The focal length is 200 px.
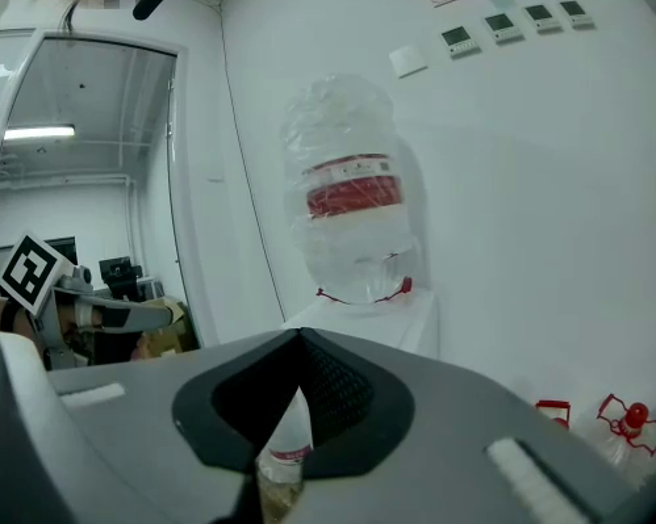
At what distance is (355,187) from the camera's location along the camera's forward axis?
1.087 feet

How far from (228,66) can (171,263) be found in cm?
220.9

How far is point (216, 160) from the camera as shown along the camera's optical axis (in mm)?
898

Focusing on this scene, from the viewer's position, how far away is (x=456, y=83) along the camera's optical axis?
1.098 feet

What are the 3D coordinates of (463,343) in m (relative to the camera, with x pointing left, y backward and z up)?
(-0.373, -0.493, -0.231)

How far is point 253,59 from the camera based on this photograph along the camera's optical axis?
64.1 cm

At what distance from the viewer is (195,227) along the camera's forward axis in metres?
0.837

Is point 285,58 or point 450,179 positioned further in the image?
point 285,58

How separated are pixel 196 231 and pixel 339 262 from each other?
0.828m

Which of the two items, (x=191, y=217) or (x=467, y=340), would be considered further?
(x=191, y=217)

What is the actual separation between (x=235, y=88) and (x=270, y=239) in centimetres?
86.9

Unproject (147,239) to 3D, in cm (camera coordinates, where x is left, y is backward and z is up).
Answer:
(359.6, -302.9, 33.4)

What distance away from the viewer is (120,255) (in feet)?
8.950

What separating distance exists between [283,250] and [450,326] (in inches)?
24.93

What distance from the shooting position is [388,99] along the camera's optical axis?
12.59 inches

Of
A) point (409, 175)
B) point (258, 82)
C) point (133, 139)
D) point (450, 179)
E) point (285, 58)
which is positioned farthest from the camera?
point (133, 139)

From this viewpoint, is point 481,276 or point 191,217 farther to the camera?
point 191,217

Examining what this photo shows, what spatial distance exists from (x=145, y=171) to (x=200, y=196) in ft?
12.137

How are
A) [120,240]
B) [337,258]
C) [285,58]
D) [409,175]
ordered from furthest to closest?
[120,240] → [285,58] → [409,175] → [337,258]

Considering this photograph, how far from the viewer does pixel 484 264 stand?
0.428 meters

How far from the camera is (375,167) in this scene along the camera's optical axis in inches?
13.20

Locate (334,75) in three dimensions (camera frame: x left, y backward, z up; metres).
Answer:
(-0.021, -0.255, 0.320)

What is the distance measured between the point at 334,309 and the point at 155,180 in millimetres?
3439
